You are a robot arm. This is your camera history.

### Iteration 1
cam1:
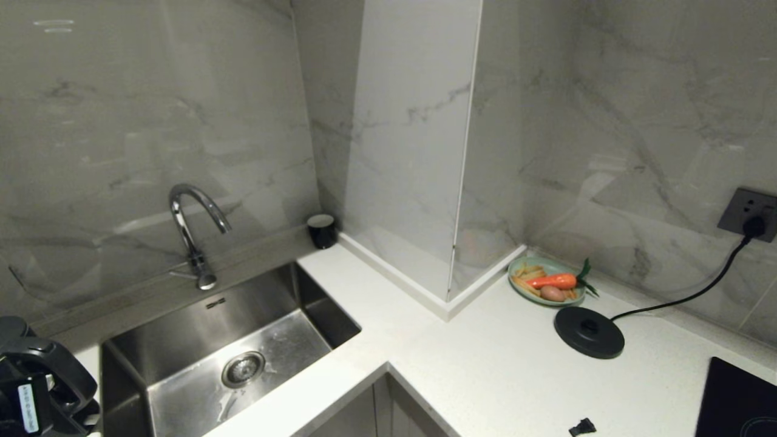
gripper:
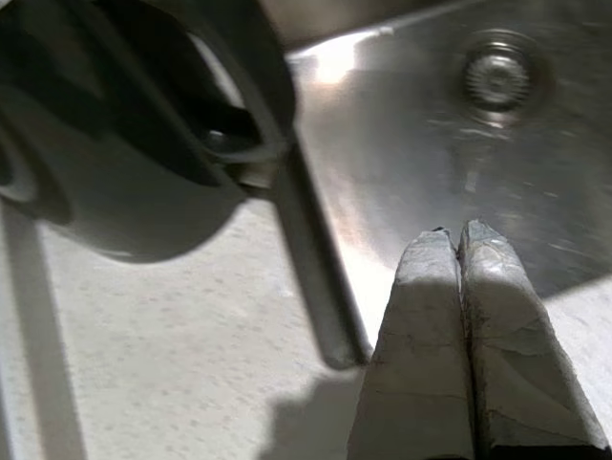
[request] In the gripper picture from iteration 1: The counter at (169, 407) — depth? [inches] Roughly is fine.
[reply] ~16 in.

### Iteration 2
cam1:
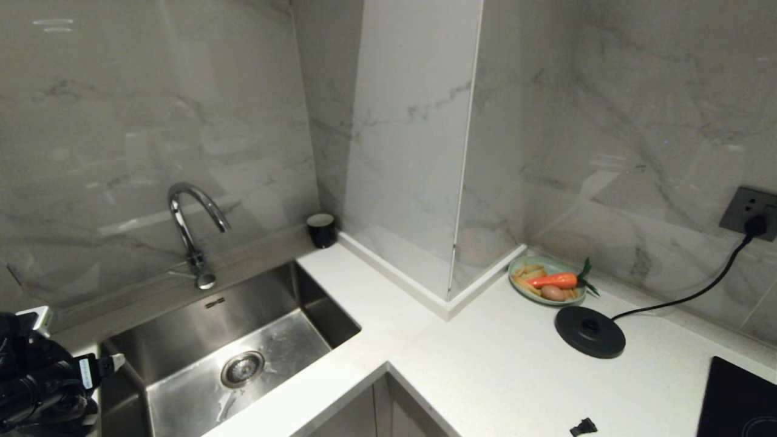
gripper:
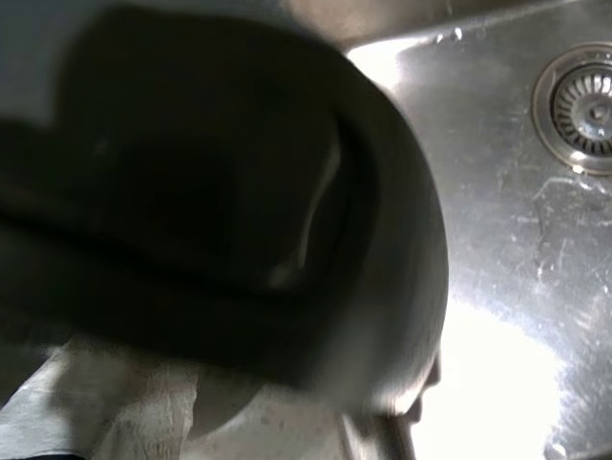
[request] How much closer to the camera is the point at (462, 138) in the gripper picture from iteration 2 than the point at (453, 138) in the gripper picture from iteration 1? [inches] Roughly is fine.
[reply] 6 in.
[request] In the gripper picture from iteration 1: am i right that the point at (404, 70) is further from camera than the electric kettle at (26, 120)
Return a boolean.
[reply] True
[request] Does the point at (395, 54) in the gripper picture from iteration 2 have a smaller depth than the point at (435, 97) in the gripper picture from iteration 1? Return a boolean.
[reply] True
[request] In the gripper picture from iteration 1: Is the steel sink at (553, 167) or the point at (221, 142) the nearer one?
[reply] The point at (221, 142).
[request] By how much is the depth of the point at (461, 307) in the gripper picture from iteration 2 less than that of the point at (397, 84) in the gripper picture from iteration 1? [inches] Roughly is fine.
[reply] 9 in.
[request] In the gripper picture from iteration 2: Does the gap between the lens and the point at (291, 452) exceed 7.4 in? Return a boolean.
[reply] True
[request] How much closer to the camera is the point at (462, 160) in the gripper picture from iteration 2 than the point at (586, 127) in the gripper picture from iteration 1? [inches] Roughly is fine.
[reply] 6 in.
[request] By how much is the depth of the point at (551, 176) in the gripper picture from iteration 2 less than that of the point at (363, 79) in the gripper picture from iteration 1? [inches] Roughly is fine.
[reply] 9 in.
